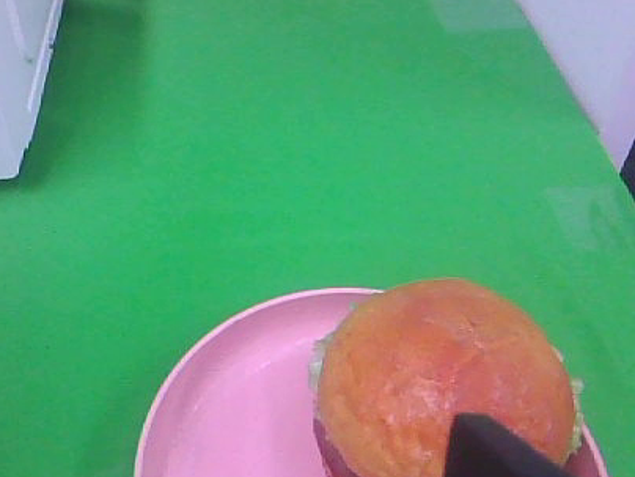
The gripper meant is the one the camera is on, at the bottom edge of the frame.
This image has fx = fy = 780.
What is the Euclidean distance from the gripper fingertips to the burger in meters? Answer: around 0.19 metres
